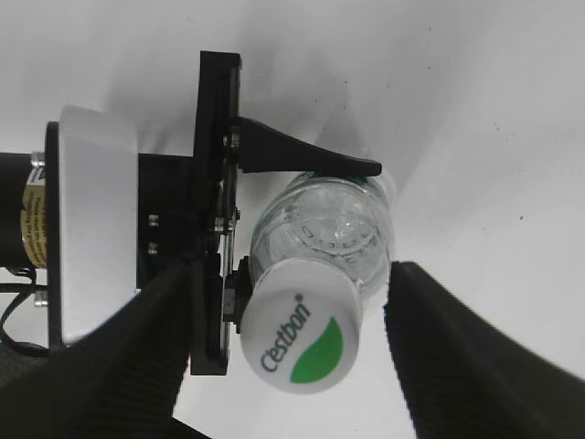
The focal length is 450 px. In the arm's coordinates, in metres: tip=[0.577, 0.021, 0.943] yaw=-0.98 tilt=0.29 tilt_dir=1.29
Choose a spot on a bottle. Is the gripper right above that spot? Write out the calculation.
Bottle: at (322, 249)
Spot straight below the gripper: (290, 297)
Offset right in the image ≈ 0.004 m
Offset up in the image ≈ -0.001 m
Image right, in the arm's axes = (cos(yaw), sin(yaw)) = (cos(-0.98), sin(-0.98)) = (0.557, -0.830)
Image up, in the arm's axes = (-sin(yaw), cos(yaw)) = (0.830, 0.557)
Move = offset right * image right + offset up * image up = 0.004 * (0.557, -0.830) + (-0.001) * (0.830, 0.557) = (0.001, -0.004) m
Target = tip + move = (0.577, 0.021) + (0.001, -0.004) = (0.578, 0.017) m
Distance to move = sqrt(0.001^2 + (-0.004)^2) = 0.004 m
Lined up (within 0.02 m)? 0.004 < 0.02, so yes
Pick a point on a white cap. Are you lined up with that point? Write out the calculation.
White cap: at (302, 320)
Spot straight below the gripper: (290, 297)
Offset right in the image ≈ 0.004 m
Offset up in the image ≈ -0.003 m
Image right, in the arm's axes = (cos(yaw), sin(yaw)) = (cos(-0.98), sin(-0.98)) = (0.557, -0.830)
Image up, in the arm's axes = (-sin(yaw), cos(yaw)) = (0.830, 0.557)
Move = offset right * image right + offset up * image up = 0.004 * (0.557, -0.830) + (-0.003) * (0.830, 0.557) = (0.000, -0.005) m
Target = tip + move = (0.577, 0.021) + (0.000, -0.005) = (0.577, 0.016) m
Distance to move = sqrt(0.000^2 + (-0.005)^2) = 0.005 m
Lined up (within 0.02 m)? 0.005 < 0.02, so yes
